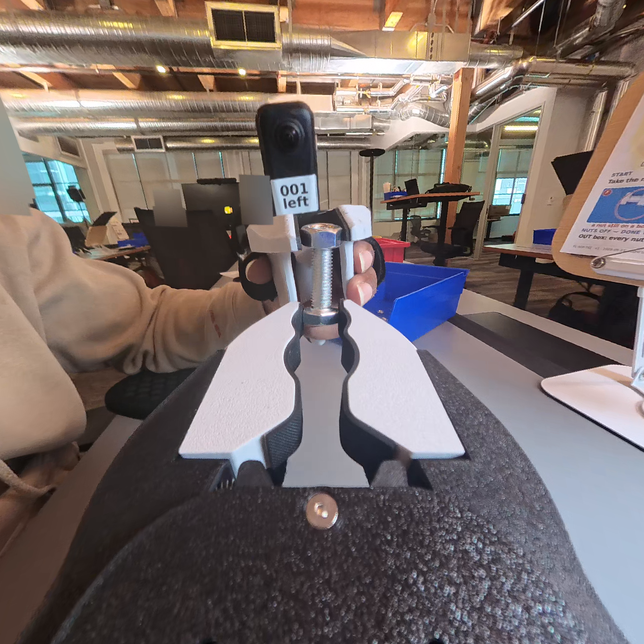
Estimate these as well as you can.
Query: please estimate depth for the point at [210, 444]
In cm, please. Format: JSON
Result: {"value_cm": 6.5}
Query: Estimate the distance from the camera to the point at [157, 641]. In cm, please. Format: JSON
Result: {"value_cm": 3.6}
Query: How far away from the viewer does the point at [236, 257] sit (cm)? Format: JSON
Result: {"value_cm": 141.4}
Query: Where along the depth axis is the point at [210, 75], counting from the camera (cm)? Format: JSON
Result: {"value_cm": 416.2}
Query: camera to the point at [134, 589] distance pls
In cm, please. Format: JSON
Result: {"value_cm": 4.1}
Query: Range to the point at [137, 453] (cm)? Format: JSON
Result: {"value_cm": 6.3}
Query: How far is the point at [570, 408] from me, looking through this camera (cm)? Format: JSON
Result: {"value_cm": 31.0}
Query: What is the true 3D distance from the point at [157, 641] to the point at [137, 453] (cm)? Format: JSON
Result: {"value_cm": 3.6}
